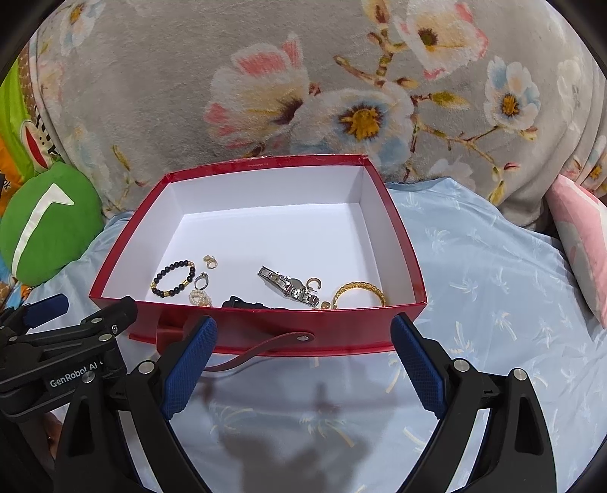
Find the depth of the surface at [277, 280]. Measure in m. Roughly is fine.
0.28m.

Find the depth of the surface at [159, 347]. Measure in m. Roughly is fine.
0.17m.

Find the depth of the surface at [251, 231]. Measure in m. Roughly is fine.
0.35m.

